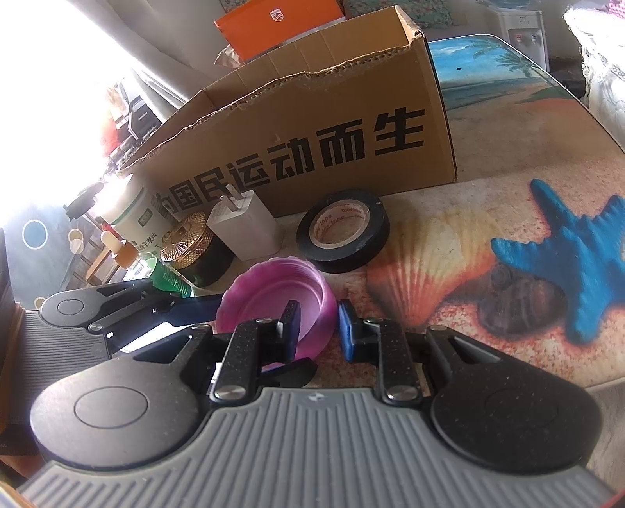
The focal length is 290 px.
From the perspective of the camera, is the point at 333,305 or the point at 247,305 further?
the point at 247,305

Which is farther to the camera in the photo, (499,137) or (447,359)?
(499,137)

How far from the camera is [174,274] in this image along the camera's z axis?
9.35 inches

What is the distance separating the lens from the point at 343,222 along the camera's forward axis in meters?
0.211

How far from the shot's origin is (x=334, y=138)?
187 millimetres

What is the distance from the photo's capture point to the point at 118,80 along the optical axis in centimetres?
177.4

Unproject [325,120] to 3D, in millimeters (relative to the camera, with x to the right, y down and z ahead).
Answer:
(6, -76, 176)

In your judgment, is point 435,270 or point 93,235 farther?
point 93,235

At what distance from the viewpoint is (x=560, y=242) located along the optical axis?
0.131 m

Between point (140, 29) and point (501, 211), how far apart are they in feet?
5.284

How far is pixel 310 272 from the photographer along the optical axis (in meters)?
0.163

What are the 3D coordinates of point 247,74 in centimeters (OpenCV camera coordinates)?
(-9.8, -23.6, 36.3)

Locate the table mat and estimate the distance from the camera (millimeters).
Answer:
(488, 187), 182 millimeters

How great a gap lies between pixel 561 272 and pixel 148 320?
9.45 inches

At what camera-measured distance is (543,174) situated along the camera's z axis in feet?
0.539

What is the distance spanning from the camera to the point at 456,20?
1123 millimetres

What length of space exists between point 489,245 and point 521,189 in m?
0.057

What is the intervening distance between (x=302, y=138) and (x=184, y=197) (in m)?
0.141
